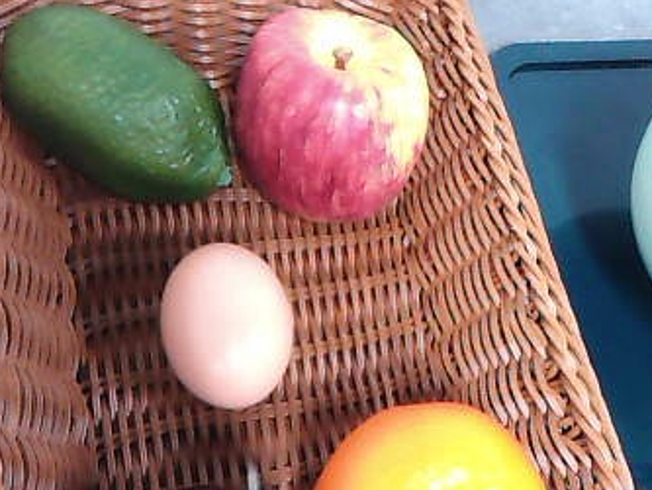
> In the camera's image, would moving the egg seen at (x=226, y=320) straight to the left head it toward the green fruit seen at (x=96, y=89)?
Yes
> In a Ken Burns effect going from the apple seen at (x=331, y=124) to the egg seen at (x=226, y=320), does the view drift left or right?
Left
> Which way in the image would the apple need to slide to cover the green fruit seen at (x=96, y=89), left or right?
Left
